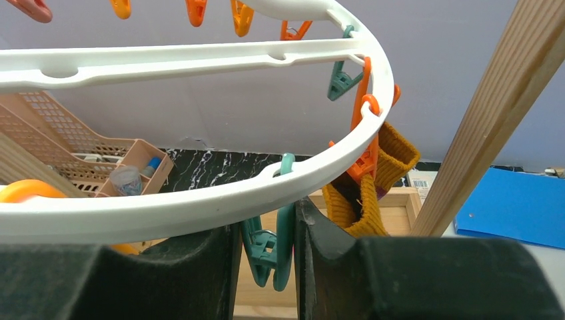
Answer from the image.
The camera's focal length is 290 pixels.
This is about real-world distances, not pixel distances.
Tell me the distance between point (x=159, y=110) and point (x=427, y=48). Round it.
Answer:
Roughly 60 cm.
What margin of depth does point (x=508, y=171) have over point (x=45, y=168)? Round it.
Answer:
Roughly 20 cm.
How far does point (x=82, y=171) sit from point (x=45, y=168)? Round it.
Answer:
Roughly 41 cm.
Distance of point (x=490, y=221) from the lens? Round it.
Answer:
Roughly 50 cm.
What's the extra depth of point (x=82, y=171) beyond point (x=427, y=48)? Round it.
Answer:
Roughly 26 cm.
Looking at this photo, what's the depth of point (x=159, y=110)? Round it.
Answer:
Roughly 72 cm.
how far away is point (x=218, y=153) from the camera in this shot
Round it.
Answer:
Roughly 76 cm.
